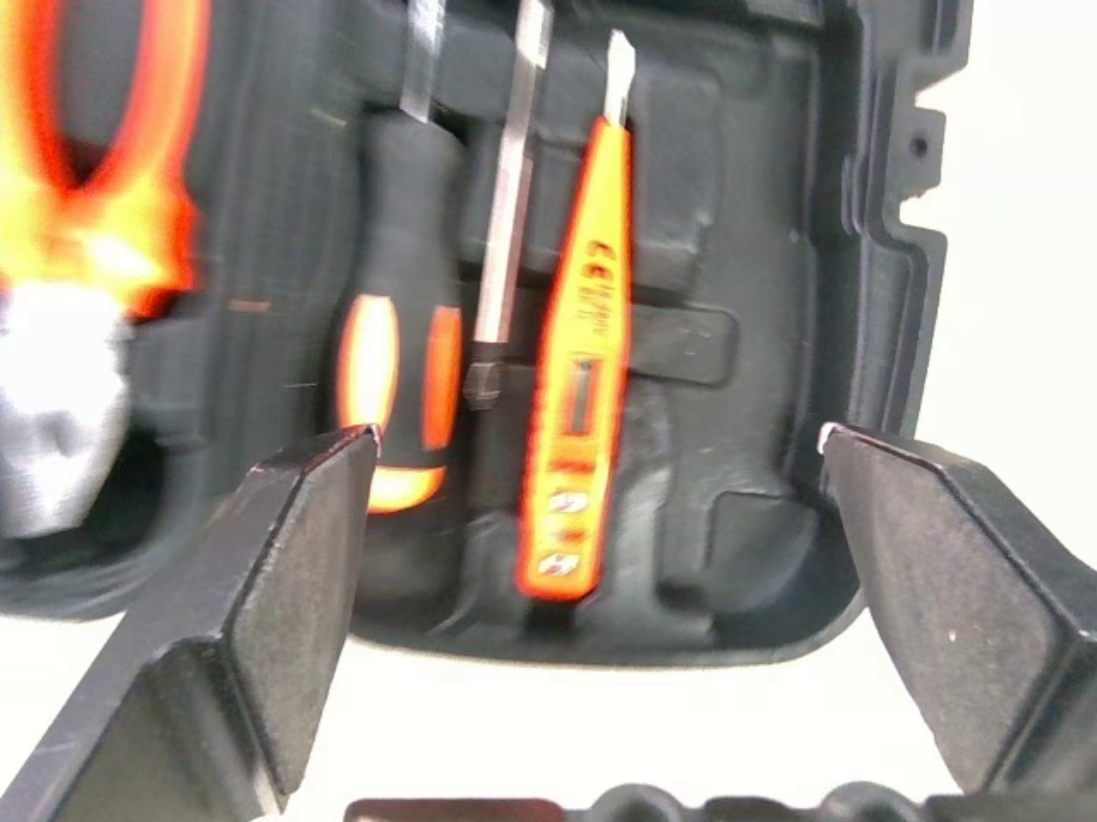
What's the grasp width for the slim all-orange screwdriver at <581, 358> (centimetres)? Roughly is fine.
About 2 cm

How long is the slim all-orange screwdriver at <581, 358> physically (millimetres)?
About 111 mm

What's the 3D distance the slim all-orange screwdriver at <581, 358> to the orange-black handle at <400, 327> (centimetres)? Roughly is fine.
About 4 cm

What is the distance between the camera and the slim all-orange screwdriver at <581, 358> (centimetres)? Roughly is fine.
About 15 cm

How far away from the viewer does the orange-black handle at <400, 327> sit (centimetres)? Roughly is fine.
About 14 cm

